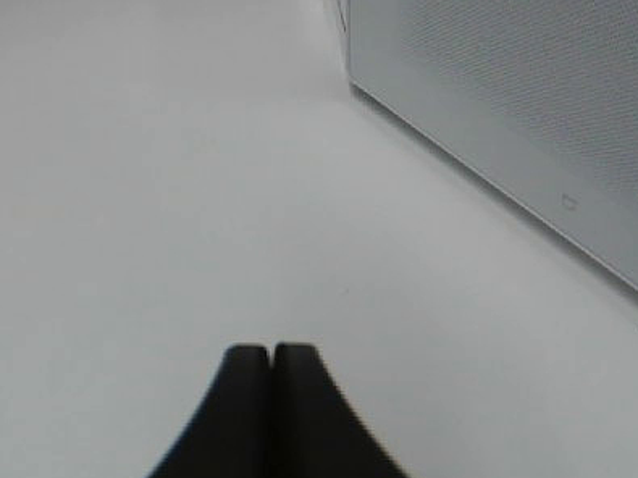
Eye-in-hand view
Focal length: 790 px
[request] Can you estimate how far point (175, 125) is from point (388, 209)? Give it in m. A rough figure will do.
[reply] 0.15 m
[request] Relative to the camera, is point (546, 8) nearer than point (147, 267)?
[reply] yes
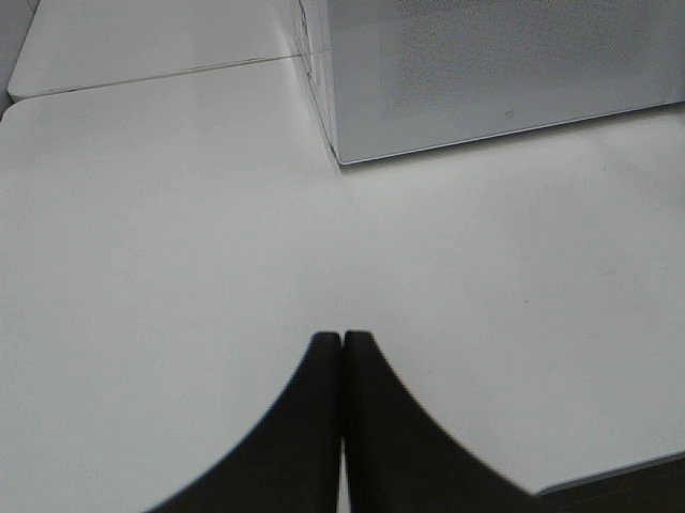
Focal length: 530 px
[request] Can you estimate how far point (229, 257) is from point (329, 317)? Give it in m. A rough figure will do.
[reply] 0.11 m
[request] Relative to the camera, is point (307, 390) nearer than point (240, 45)?
[reply] yes
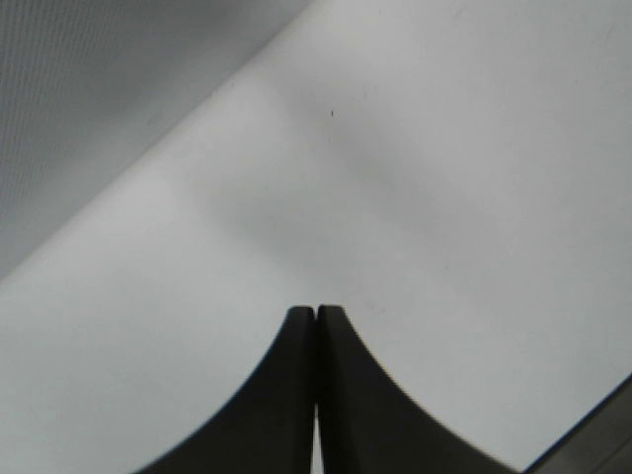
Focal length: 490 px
[request] Can you estimate how far point (80, 55) is from point (558, 446)? Give it in m. A rough figure will do.
[reply] 0.34 m
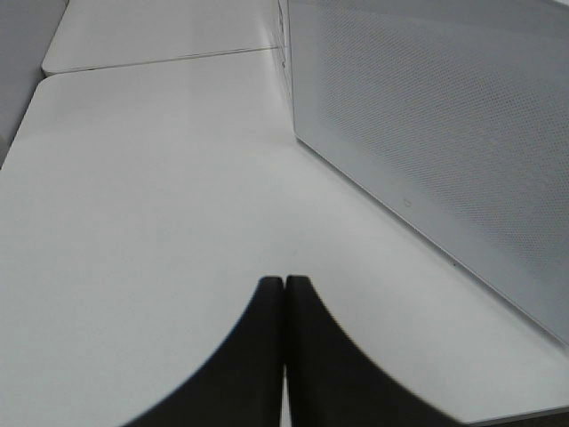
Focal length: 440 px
[request] Can you estimate how far point (312, 44) is from point (244, 414)? Give it in m. A rough figure will do.
[reply] 0.41 m
